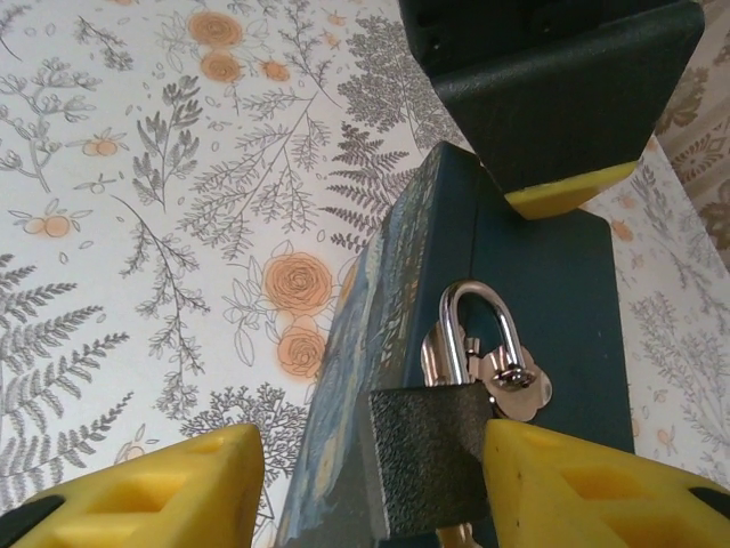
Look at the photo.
Question: Where in the image can you see the small dark padlock?
Answer: (428, 457)

Question: Can you see the dark-blue painted box? (yes/no)
Answer: yes

Question: From where this photo was taken, how far away is point (500, 226)? No need to be exact.
Answer: 15 cm

